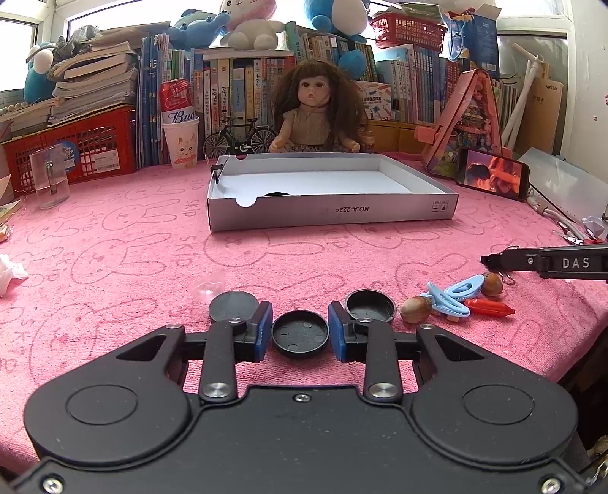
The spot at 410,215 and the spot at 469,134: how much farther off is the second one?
168 mm
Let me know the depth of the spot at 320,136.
547 mm
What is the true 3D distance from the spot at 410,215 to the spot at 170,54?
564 mm
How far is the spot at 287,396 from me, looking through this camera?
59 mm
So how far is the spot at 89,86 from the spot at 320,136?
514 mm
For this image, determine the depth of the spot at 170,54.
458 mm
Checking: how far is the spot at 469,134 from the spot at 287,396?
607 mm
